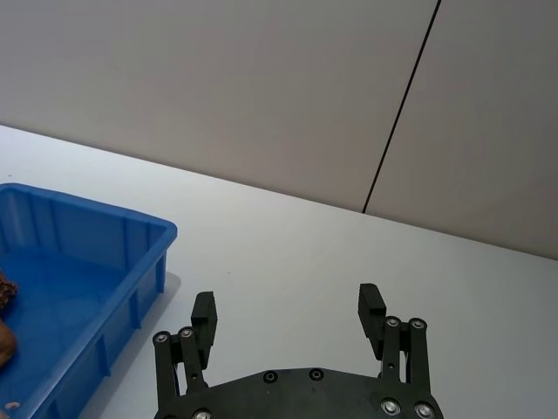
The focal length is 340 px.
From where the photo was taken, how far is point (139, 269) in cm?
27.0

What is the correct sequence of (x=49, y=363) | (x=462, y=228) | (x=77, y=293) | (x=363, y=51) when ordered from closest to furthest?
(x=49, y=363), (x=77, y=293), (x=363, y=51), (x=462, y=228)

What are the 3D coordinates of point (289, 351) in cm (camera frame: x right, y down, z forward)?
(1.1, 13.1, 31.8)

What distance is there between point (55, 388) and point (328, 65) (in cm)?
46.1

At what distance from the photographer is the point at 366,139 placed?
0.520 metres

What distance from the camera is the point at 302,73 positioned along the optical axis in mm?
489

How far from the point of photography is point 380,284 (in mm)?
428

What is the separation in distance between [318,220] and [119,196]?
292 mm

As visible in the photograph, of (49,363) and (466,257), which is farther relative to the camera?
(466,257)

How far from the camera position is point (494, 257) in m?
0.535

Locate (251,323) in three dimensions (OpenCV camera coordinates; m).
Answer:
(-0.025, 0.112, 0.338)

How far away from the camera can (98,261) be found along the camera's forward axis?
14.00 inches

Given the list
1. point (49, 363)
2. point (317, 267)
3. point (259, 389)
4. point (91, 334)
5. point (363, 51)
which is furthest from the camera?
point (363, 51)

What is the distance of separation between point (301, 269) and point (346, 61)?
29.0 centimetres

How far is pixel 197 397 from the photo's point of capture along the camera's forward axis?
0.107m

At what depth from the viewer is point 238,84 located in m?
0.511

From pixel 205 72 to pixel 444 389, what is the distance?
494mm

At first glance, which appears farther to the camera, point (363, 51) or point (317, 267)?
point (363, 51)

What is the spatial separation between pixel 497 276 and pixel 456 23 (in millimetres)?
349

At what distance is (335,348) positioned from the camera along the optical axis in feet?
1.084

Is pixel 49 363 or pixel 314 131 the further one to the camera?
pixel 314 131

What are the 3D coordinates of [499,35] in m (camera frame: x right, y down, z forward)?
(0.279, -0.220, 0.428)

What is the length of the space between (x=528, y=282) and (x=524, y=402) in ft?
0.772
